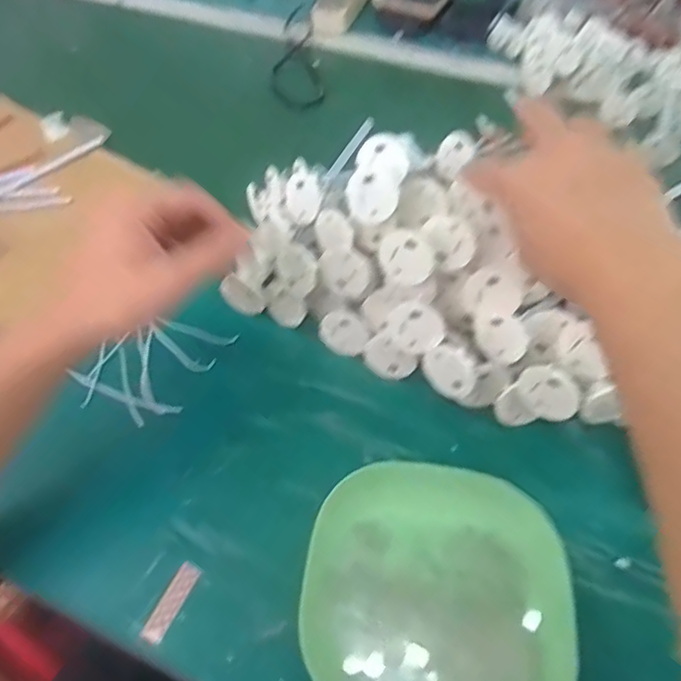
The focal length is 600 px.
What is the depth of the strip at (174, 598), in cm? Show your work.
Edges: (194, 565), (146, 642)
Real size ≈ 5.3 cm
Size in pixels = √((194 − 146)² + (642 − 565)²) = 91 px
Distance = focal length × real size / size in pixels = 600 × 5.3 / 91 = 34.9 cm
